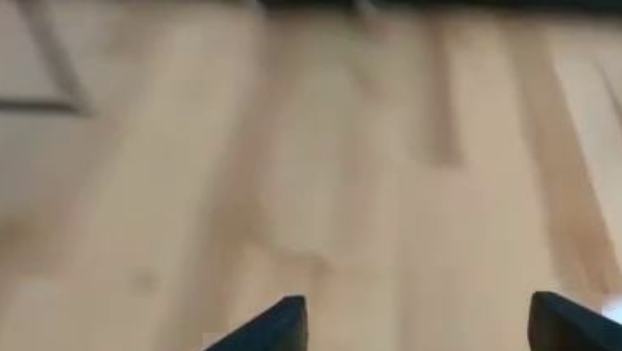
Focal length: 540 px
Say the depth of the spot at pixel (62, 320). Use cm.
=> Roughly 29.6 cm from the viewpoint.
Depth to the spot at pixel (582, 88), please. Use cm.
=> Its depth is about 43.5 cm.
How much greater is the camera distance to the spot at pixel (22, 54) than to the spot at pixel (421, 162) in cm?
=> Close to 10.2 cm.
In this photo, does the spot at pixel (70, 298) lie less than 60 cm from the point the shot was taken from?
=> Yes.
please estimate depth for the spot at pixel (175, 57)
Use cm.
=> About 47.4 cm.
what depth is the spot at pixel (300, 105) at
Use cm.
=> That's 42.4 cm.
